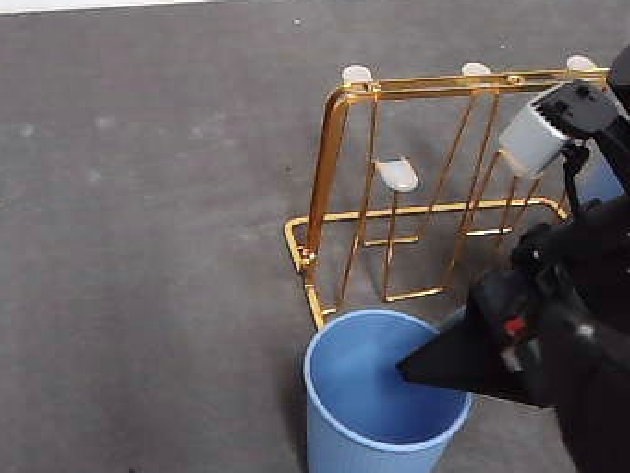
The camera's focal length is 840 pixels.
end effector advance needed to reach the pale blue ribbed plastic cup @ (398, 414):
27.5 cm.
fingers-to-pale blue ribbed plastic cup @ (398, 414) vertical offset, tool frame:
Down: 22.1 cm.
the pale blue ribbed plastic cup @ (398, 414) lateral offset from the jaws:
Right: 7.6 cm.
